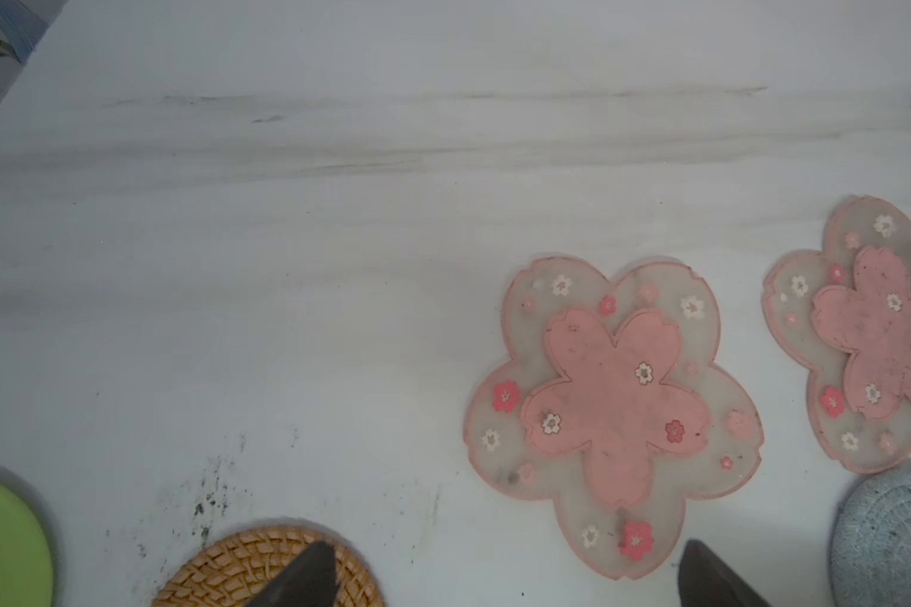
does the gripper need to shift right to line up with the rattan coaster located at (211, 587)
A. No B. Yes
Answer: A
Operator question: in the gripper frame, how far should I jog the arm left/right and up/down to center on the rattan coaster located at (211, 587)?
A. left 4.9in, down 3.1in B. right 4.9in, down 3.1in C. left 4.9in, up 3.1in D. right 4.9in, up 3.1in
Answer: A
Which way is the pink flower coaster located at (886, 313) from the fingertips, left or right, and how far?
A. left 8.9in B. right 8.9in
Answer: B
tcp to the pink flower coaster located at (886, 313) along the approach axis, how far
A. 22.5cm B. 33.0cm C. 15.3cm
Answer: C
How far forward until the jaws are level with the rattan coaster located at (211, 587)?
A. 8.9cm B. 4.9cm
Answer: B
